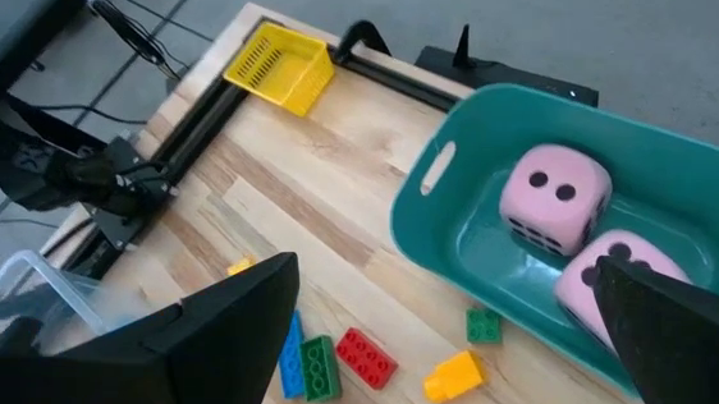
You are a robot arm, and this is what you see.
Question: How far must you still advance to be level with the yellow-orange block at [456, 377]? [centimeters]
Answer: 20.9

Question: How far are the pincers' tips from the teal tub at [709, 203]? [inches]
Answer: 13.4

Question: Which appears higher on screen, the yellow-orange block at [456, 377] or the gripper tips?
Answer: The gripper tips.

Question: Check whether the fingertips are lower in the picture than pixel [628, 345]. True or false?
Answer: False.

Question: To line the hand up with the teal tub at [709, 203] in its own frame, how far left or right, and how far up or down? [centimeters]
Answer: right 24.3; down 7.0

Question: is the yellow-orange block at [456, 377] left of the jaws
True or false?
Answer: False.

